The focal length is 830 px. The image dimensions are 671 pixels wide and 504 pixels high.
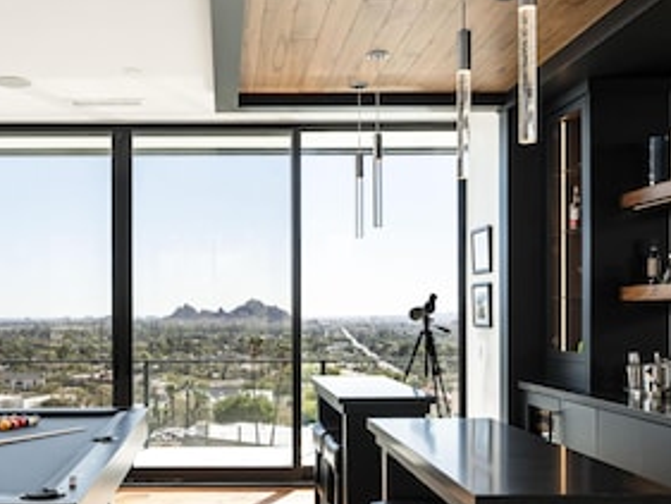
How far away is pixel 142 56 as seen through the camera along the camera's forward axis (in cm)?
469

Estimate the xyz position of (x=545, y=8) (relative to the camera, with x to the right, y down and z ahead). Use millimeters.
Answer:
(929, -1095, 4031)

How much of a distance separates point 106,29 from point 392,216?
2.97m

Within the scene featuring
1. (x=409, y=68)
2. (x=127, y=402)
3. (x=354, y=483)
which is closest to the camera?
(x=354, y=483)

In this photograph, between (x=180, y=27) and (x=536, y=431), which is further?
(x=536, y=431)

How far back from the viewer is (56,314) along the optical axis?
6170 millimetres

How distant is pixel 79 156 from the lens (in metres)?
6.31

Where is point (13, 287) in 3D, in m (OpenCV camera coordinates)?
(-2.49, 0.27, 6.15)

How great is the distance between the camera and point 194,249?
634 centimetres

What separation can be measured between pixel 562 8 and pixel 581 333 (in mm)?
1790

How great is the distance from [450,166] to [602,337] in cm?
246

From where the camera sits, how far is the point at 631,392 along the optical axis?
436 centimetres

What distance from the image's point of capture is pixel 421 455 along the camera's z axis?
7.70ft

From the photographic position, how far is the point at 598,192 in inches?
183

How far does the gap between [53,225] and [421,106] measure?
2.87m

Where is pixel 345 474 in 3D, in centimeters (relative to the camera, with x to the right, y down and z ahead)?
(4, 110, 409)

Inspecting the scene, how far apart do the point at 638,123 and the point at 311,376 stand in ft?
9.63

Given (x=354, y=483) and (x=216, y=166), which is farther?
(x=216, y=166)

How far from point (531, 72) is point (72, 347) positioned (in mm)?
4879

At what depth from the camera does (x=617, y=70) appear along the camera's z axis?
4555 millimetres

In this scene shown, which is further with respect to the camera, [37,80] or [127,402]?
[127,402]

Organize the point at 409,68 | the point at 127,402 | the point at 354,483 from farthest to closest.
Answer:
the point at 127,402
the point at 409,68
the point at 354,483

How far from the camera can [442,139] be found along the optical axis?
670cm
